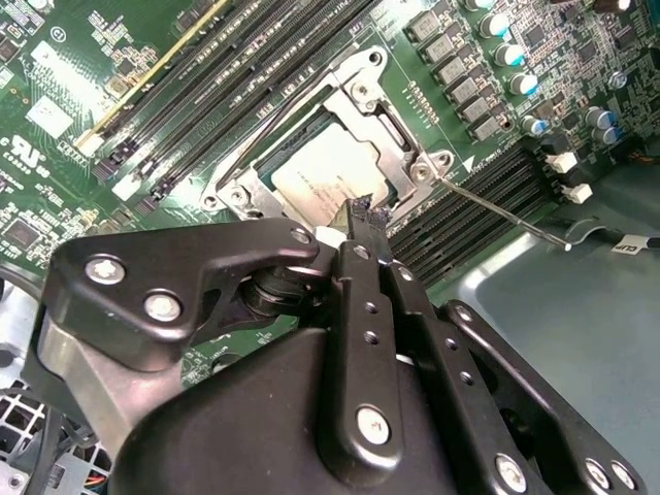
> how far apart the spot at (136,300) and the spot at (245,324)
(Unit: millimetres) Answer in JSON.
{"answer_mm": 49}
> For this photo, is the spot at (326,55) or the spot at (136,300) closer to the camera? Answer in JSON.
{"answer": "spot at (136,300)"}
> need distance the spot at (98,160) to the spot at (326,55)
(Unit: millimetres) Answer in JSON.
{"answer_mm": 104}
